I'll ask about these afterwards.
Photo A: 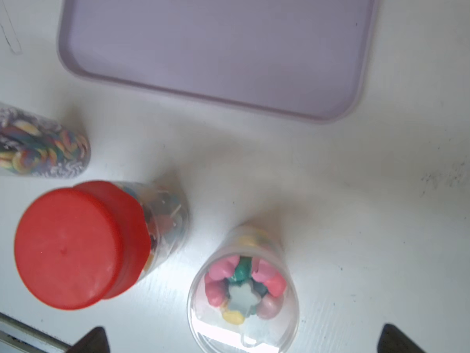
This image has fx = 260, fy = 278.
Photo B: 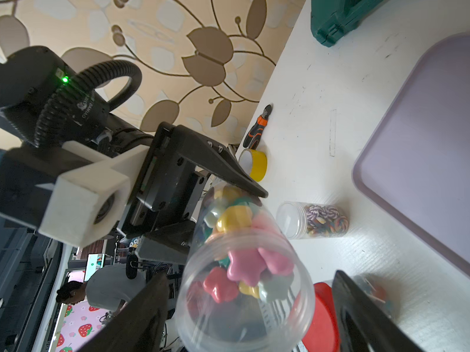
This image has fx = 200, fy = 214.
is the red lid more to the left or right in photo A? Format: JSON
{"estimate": "left"}
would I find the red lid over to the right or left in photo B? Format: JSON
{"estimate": "right"}
